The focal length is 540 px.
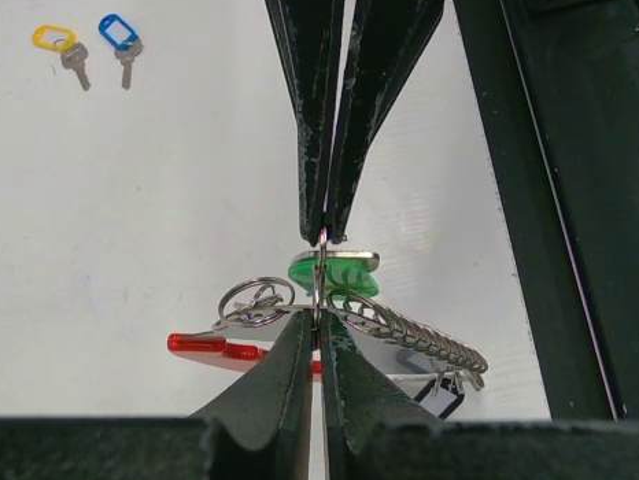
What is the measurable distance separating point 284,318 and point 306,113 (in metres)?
0.062

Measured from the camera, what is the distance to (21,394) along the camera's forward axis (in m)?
0.377

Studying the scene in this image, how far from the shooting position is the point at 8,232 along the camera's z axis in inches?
16.85

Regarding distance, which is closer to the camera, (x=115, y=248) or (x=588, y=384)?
(x=588, y=384)

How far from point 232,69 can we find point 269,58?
0.031 metres

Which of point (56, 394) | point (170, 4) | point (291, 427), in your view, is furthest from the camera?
point (170, 4)

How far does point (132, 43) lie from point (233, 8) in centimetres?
9.2

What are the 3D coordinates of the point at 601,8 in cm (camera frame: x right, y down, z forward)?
(19.8, -16.2, 38.0)

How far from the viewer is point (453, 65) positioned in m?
0.396

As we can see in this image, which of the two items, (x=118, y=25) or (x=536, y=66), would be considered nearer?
(x=536, y=66)

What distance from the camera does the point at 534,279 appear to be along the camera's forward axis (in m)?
0.335

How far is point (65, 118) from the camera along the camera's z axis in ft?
1.495

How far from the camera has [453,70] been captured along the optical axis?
1.294 ft

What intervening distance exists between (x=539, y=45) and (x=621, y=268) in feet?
0.553

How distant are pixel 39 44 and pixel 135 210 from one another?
0.206 meters

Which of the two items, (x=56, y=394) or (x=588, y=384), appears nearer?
(x=588, y=384)

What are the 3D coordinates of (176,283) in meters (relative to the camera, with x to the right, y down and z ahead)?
(-0.102, 0.031, 0.381)

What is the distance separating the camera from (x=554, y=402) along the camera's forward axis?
12.09 inches

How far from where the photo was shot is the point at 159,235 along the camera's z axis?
15.67 inches

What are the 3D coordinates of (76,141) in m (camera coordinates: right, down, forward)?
(-0.200, -0.080, 0.445)

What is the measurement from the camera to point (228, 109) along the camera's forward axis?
42.4cm

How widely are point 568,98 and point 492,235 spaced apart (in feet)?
0.360

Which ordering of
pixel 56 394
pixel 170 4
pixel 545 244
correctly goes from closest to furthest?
pixel 545 244 < pixel 56 394 < pixel 170 4
